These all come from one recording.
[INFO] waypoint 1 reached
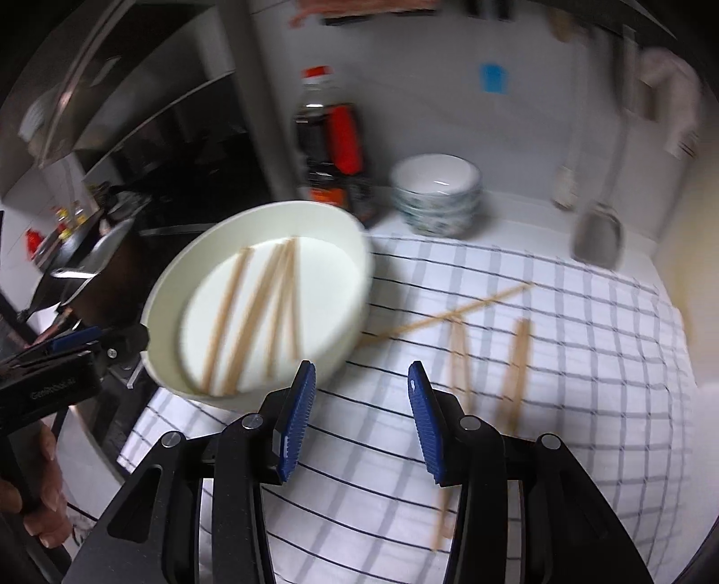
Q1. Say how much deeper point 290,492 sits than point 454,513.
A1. The gap is 3 cm.

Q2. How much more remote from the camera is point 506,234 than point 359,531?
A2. It's 21 cm farther away.

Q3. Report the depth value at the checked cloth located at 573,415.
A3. About 20 cm.

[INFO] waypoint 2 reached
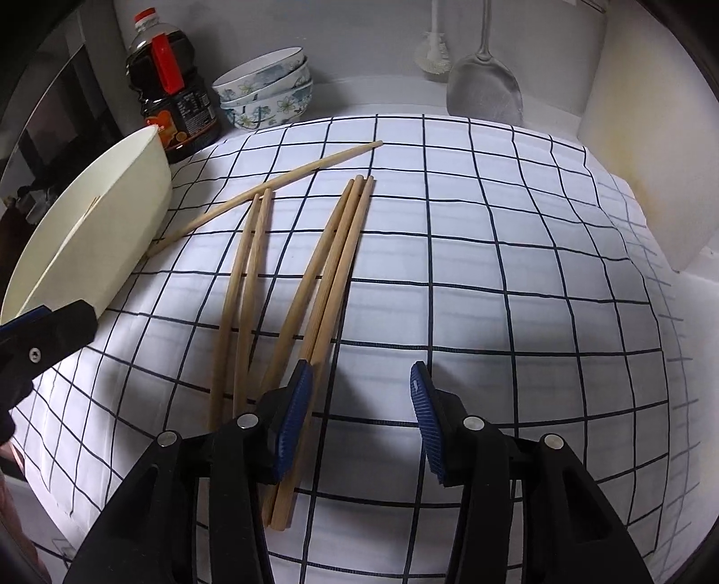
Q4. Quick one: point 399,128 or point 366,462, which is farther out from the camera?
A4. Point 399,128 is the more distant one.

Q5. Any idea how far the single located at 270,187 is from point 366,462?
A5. About 21 cm.

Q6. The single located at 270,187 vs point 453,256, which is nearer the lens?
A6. point 453,256

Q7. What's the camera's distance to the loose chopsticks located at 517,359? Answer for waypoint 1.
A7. Estimated at 25 cm.

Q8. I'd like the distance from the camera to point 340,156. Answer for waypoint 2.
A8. The depth is 22 cm.

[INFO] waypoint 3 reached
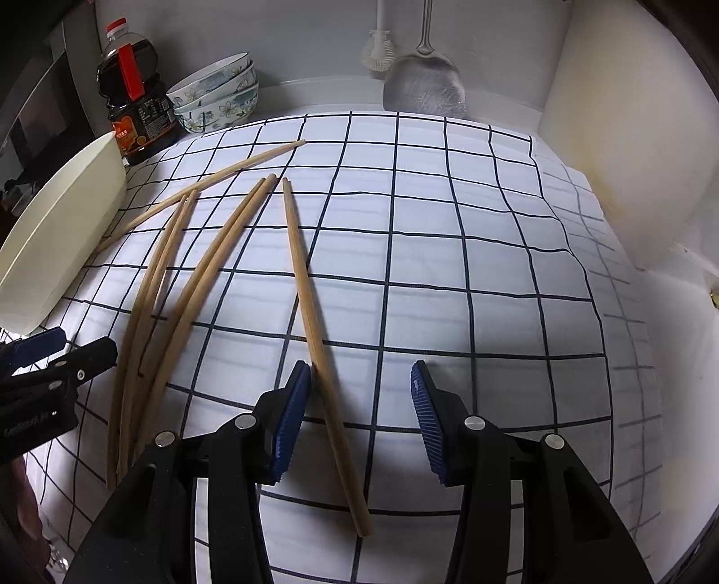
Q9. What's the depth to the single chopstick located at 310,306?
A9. Somewhere near 14 cm.

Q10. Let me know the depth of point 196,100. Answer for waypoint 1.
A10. Point 196,100 sits about 30 cm away.

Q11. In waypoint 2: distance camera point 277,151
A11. It's about 24 cm away.

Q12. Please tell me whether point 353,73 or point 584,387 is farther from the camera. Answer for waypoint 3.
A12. Farther: point 353,73

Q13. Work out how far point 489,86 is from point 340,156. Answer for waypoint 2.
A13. approx 19 cm

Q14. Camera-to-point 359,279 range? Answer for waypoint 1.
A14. Looks like 33 cm.

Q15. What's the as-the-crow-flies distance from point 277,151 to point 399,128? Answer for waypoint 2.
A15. That's roughly 12 cm.

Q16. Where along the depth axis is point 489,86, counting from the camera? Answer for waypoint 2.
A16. 20 cm, roughly.

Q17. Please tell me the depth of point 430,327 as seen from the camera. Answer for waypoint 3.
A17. About 14 cm.

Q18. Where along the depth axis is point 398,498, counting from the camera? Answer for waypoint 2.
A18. Around 10 cm.

